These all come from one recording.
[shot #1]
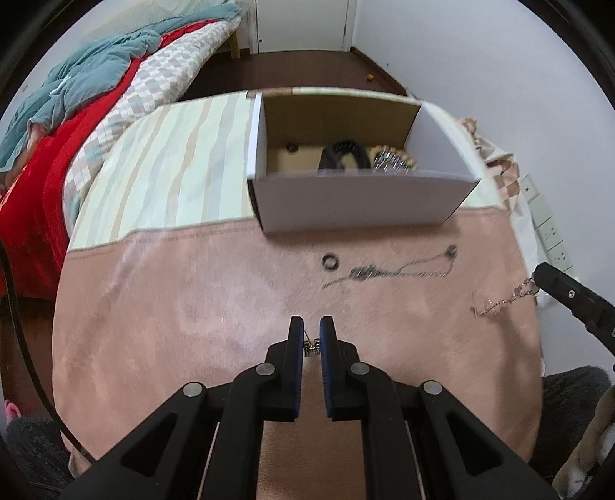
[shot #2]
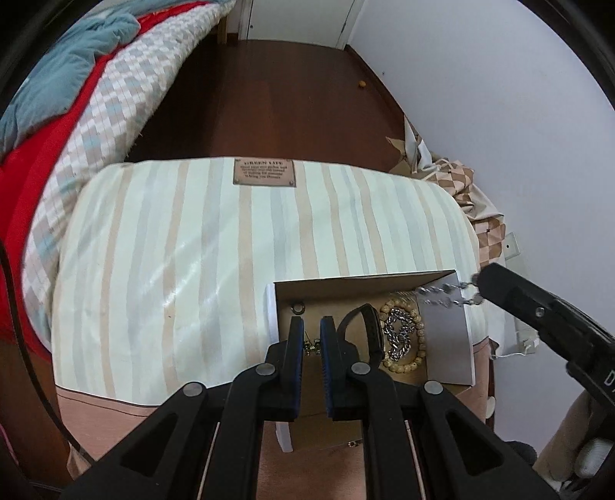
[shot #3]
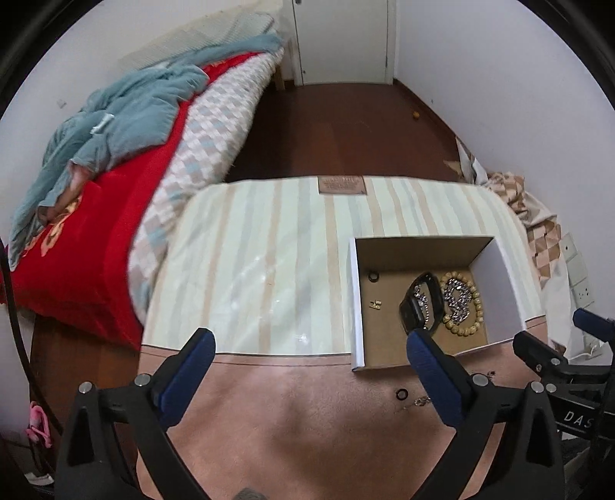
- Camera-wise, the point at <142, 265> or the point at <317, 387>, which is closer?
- the point at <317, 387>
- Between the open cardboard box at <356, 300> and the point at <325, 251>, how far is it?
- 11.7 cm
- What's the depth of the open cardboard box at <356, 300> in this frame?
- 19.2 cm
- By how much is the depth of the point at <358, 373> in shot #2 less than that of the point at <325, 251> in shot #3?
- 22.2 cm
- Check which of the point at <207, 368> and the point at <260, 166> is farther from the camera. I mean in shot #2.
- the point at <260, 166>
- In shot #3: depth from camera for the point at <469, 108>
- 86.1 cm
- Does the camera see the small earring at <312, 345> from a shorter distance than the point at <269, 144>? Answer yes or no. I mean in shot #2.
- yes
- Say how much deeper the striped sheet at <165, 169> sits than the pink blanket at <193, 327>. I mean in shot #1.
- 6.5 cm
